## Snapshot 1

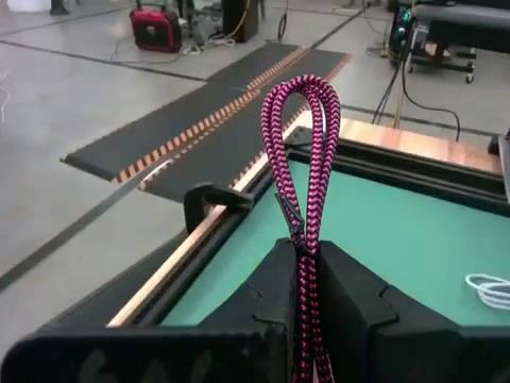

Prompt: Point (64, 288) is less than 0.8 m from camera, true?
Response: no

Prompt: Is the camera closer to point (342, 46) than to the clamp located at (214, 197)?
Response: no

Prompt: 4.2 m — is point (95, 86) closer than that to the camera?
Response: yes

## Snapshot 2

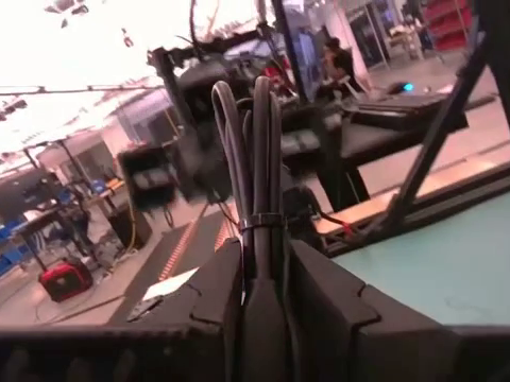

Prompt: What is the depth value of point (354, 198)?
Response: It's about 0.97 m away.

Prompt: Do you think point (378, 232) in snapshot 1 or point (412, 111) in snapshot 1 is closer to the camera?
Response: The closer one is point (378, 232) in snapshot 1.

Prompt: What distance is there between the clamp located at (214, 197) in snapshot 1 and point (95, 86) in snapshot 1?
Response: Around 2.92 m, point to point.

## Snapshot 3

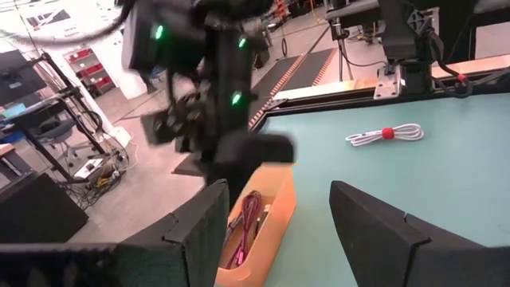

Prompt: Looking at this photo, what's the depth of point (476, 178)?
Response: 0.34 m, roughly.

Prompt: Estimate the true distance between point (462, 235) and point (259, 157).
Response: Straight line: 0.26 m.

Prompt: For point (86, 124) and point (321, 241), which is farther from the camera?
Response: Point (86, 124) is the more distant one.

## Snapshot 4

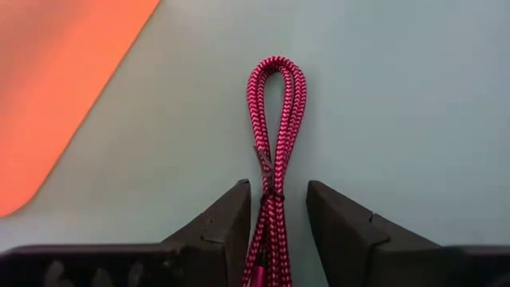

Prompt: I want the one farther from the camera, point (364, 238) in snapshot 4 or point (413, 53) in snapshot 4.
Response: Point (413, 53) in snapshot 4 is the more distant one.

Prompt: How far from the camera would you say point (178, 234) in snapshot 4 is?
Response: 0.06 m from the camera.

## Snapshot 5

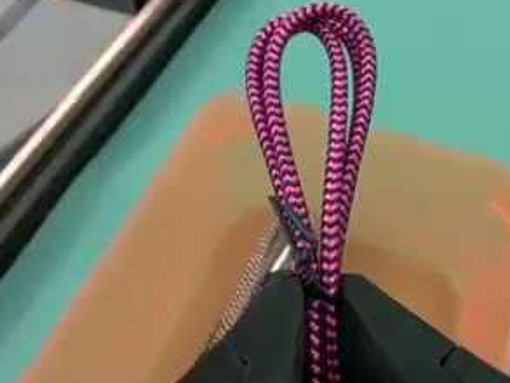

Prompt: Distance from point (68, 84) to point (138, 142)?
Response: It's about 1.32 m.

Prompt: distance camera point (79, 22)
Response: Depth: 1.64 m.

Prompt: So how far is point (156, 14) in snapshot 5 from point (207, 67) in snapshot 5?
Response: That's roughly 0.04 m.

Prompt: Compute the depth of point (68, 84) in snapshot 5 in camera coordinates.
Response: About 1.51 m.

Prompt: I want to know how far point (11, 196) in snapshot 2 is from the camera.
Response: About 4.01 m from the camera.

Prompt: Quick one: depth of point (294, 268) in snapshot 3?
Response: 0.33 m or so.

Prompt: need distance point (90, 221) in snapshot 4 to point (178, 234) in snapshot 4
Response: I'd say 0.09 m.

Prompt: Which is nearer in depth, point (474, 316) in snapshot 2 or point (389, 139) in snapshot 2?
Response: Point (474, 316) in snapshot 2, it seems.

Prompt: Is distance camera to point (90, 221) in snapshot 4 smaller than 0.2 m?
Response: yes

